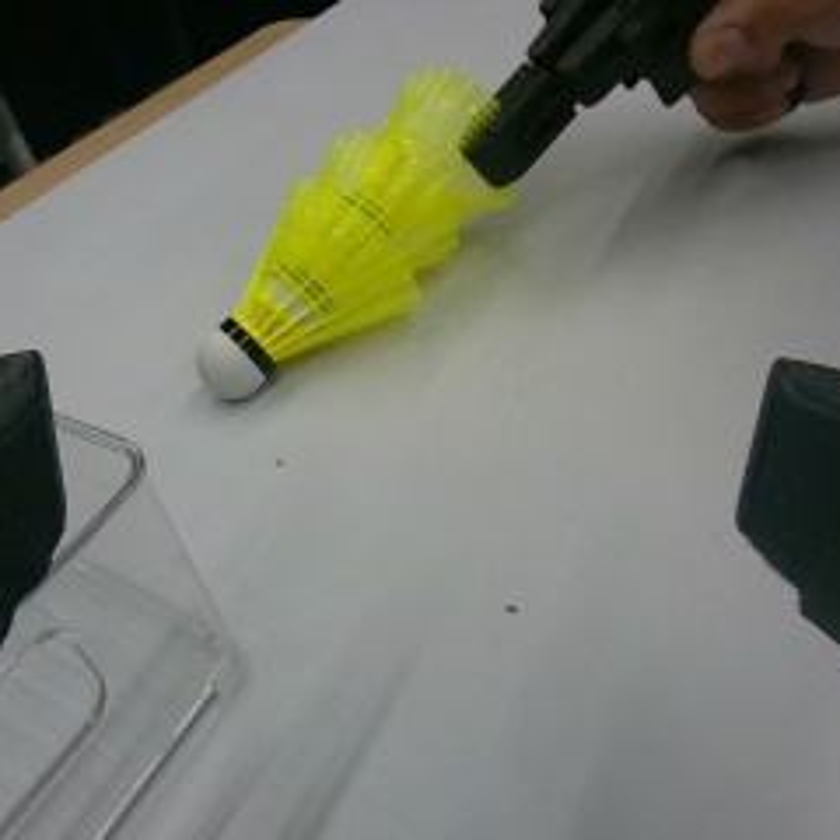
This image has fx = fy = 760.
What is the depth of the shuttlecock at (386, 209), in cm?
29.0
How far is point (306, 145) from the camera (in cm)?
45.8
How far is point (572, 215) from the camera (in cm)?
34.1
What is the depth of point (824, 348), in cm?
24.8
